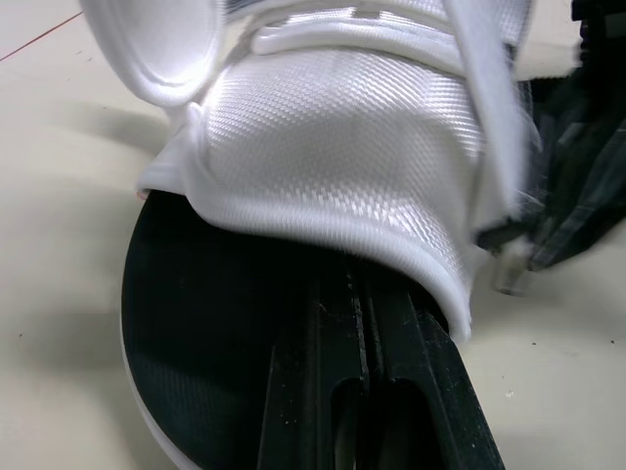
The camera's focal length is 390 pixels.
The range from the camera to the spot at (579, 233) is 0.082 m.
The spot at (575, 421) appears at a camera distance of 0.088 m.
Between the spot at (181, 167) and the spot at (140, 118), the one that comes first in depth is the spot at (181, 167).
The spot at (181, 167) lies at a distance from the spot at (575, 421) of about 0.105 m.
Looking through the camera, the spot at (290, 29) is about 0.084 m away.
As the crow flies, the spot at (439, 340) to the spot at (490, 120) is 0.039 m.
